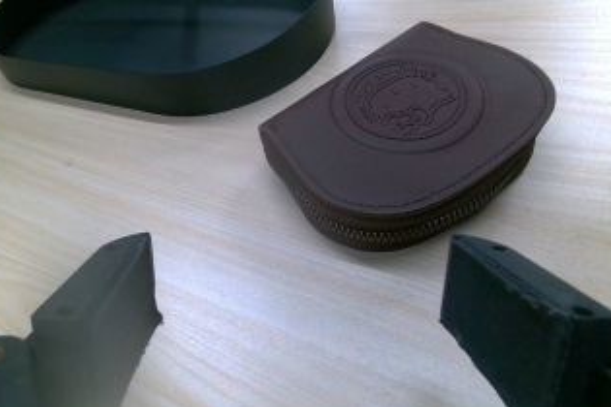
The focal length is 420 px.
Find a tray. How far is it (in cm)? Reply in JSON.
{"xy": [169, 57], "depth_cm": 29.1}
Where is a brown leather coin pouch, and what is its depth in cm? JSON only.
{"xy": [396, 150], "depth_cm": 16.0}
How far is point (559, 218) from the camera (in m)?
0.158
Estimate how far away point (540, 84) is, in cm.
16.3
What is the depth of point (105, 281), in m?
0.076
